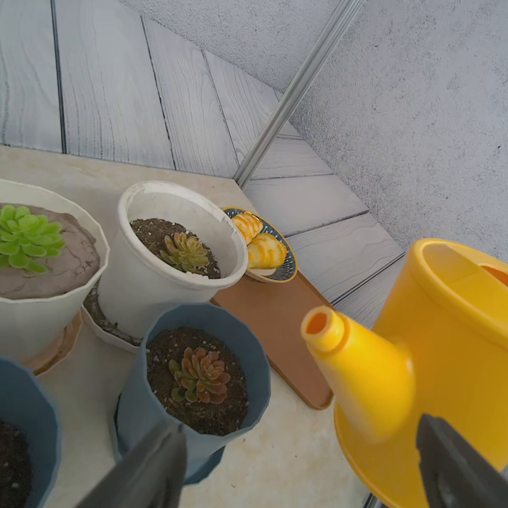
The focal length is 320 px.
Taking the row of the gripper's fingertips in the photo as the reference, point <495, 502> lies below it.
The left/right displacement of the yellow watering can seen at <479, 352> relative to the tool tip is 3.2 inches right.
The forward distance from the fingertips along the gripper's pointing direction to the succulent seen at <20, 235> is 7.2 inches.
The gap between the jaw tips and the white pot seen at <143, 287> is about 12.2 inches.
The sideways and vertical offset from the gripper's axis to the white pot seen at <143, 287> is 6.5 inches left and 4.4 inches down.
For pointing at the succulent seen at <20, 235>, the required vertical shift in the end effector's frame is down.
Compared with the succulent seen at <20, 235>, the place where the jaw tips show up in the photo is lower.
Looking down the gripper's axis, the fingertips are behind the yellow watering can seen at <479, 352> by 1.6 inches.
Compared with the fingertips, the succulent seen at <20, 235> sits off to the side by 9.1 inches left.
